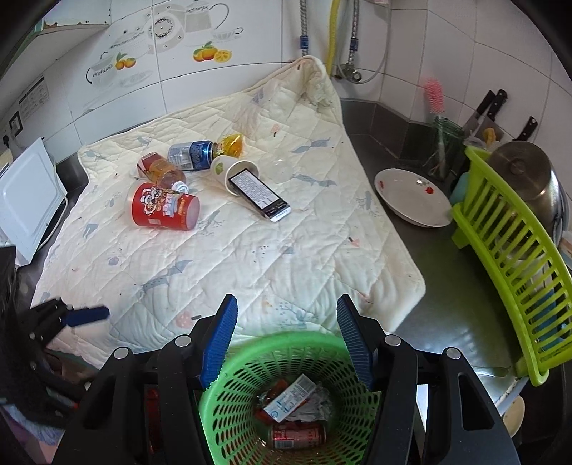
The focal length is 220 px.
| the red cup at (164, 207) range from camera | 30.2 cm |
| the quilt at (286, 258) range from camera | 31.2 cm |
| the green basket at (229, 397) range from camera | 27.4 cm |
| pixel (459, 244) range from camera | 33.5 cm |
| pixel (182, 295) range from camera | 27.2 cm |
